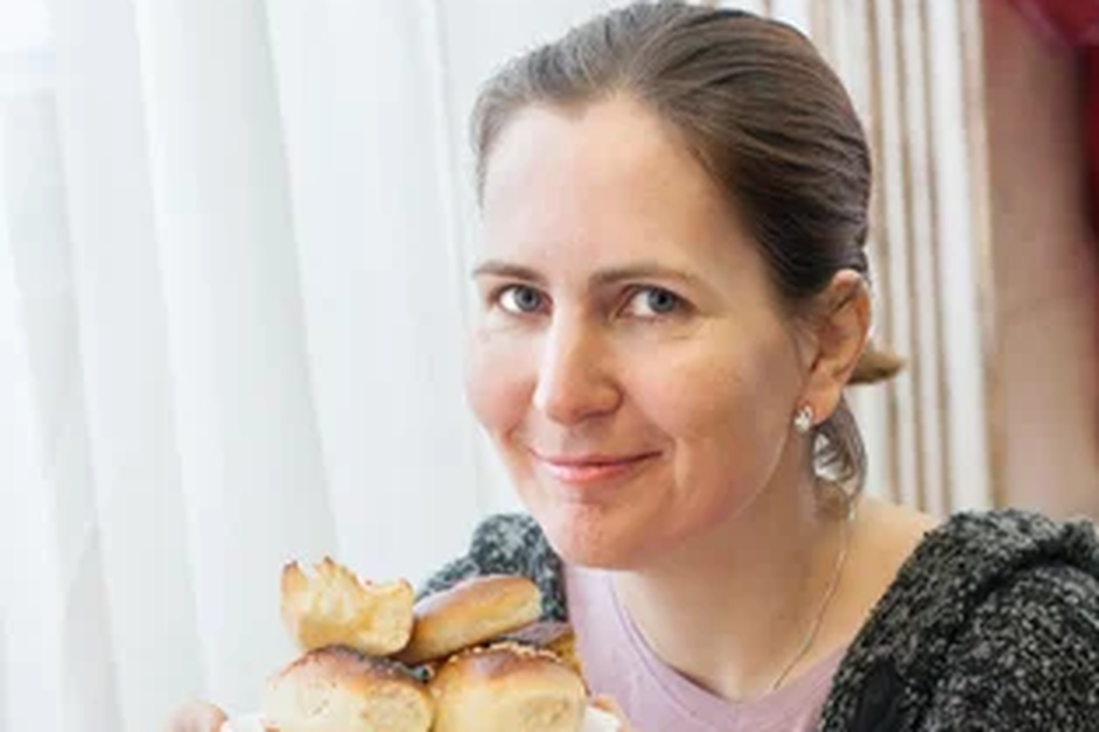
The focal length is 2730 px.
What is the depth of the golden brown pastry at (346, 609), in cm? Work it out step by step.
Edge pixels: (280, 609), (414, 609)
Actual size: about 5.4 cm
Apparent size = 414 - 280 = 134 px
Distance = focal length * actual size / apparent size = 2730 * 5.4 / 134 = 110.0 cm
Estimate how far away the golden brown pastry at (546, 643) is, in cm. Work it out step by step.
Edge pixels: (502, 640), (581, 672)
Actual size: about 3.4 cm
Apparent size = sqrt((581 - 502)^2 + (672 - 640)^2) = 85 px
Distance = focal length * actual size / apparent size = 2730 * 3.4 / 85 = 109.2 cm
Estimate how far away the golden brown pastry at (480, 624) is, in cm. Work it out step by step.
Edge pixels: (404, 649), (541, 602)
Actual size: about 6.0 cm
Apparent size = sqrt((541 - 404)^2 + (649 - 602)^2) = 145 px
Distance = focal length * actual size / apparent size = 2730 * 6.0 / 145 = 113.0 cm
